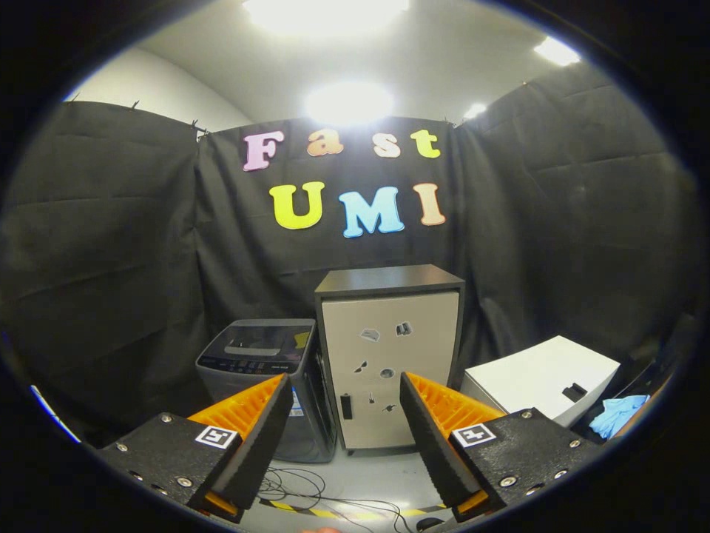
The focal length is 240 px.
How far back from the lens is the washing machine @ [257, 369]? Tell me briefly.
Roughly 0.61 m from the viewpoint.
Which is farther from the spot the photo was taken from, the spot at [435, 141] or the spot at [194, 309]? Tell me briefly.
Farther: the spot at [435, 141]
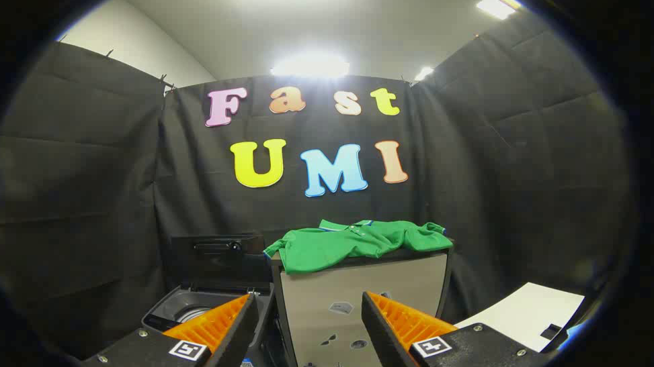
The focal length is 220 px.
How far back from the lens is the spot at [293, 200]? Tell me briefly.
Roughly 1.18 m from the viewpoint.
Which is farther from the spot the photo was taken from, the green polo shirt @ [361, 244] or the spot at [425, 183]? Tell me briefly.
Farther: the spot at [425, 183]
